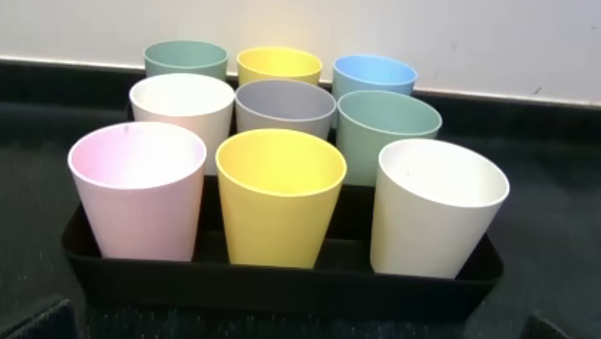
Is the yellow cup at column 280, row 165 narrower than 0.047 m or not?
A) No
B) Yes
A
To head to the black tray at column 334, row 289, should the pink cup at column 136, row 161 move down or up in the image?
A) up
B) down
B
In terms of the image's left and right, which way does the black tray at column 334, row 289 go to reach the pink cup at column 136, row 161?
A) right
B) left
B
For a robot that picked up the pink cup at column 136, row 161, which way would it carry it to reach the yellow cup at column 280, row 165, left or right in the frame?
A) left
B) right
B
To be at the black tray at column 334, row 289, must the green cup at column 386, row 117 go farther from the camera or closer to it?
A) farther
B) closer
B
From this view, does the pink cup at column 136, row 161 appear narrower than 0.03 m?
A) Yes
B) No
B
